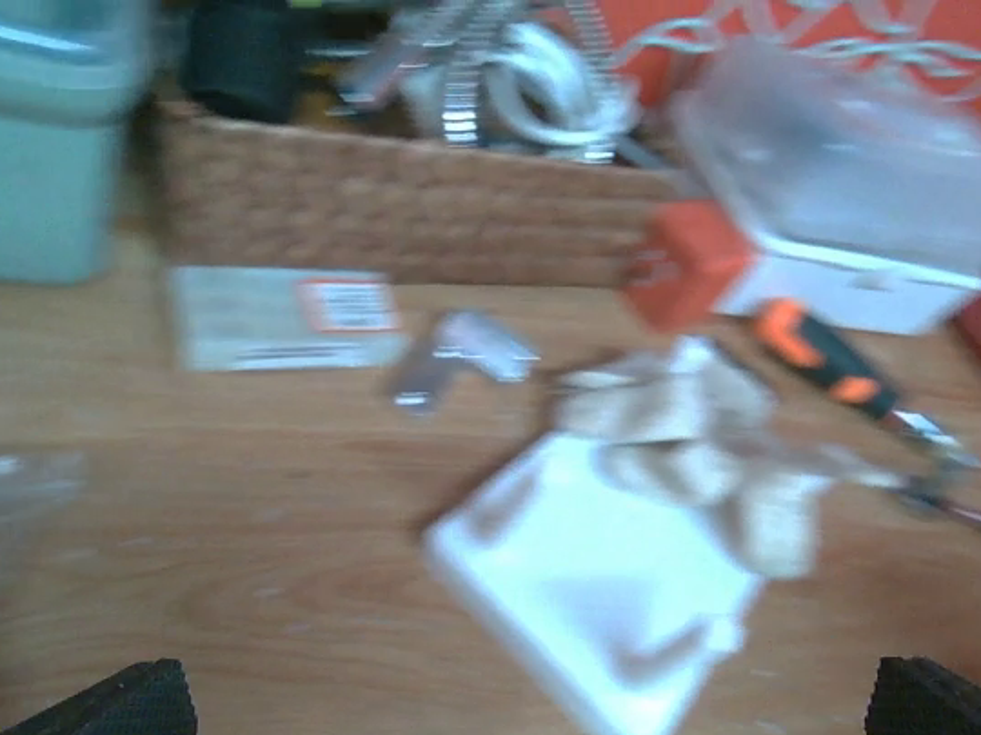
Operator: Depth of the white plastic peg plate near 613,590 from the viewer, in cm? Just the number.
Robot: 30.4
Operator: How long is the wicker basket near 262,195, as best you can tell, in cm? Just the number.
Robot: 24.8
